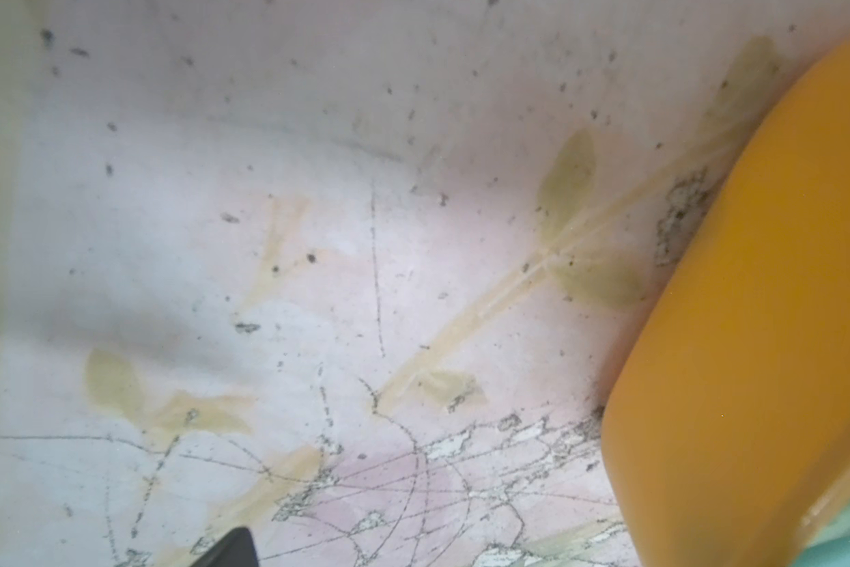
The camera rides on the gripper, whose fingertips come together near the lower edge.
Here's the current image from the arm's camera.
Say how far the tool tip is from the shallow yellow plastic storage box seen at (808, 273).
I estimate 78 millimeters.
